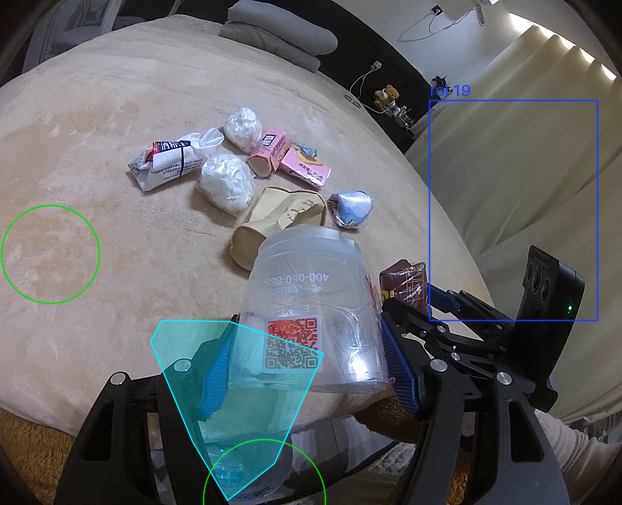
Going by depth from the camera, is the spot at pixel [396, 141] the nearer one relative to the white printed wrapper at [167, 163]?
no

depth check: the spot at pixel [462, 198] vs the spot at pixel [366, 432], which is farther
the spot at pixel [462, 198]

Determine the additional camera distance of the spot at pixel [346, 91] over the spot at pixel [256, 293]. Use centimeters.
143.0 centimetres

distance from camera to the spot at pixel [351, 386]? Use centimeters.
7.4 centimetres

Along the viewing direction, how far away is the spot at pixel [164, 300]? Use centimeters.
14.8 centimetres

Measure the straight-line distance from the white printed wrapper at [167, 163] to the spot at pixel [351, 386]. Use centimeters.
20.6 centimetres

